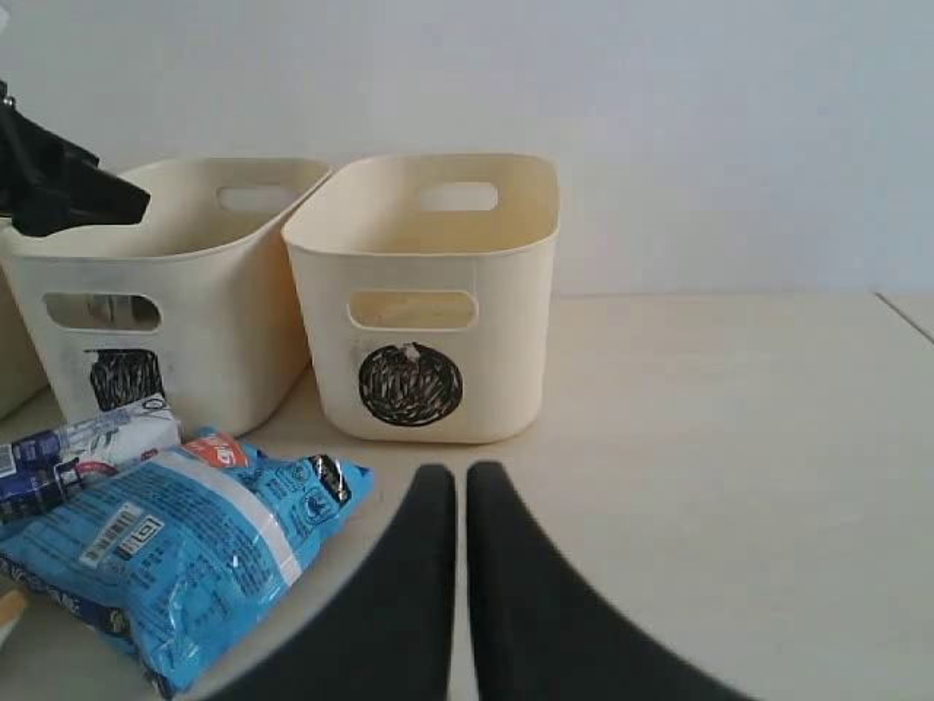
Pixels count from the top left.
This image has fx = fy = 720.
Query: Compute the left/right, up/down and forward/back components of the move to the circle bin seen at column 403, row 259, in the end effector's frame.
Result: left 3.1 centimeters, then down 3.9 centimeters, then forward 29.7 centimeters
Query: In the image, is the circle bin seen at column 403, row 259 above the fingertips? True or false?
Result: true
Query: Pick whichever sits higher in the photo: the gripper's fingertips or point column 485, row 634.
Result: the gripper's fingertips
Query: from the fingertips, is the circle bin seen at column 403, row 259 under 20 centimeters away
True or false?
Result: false
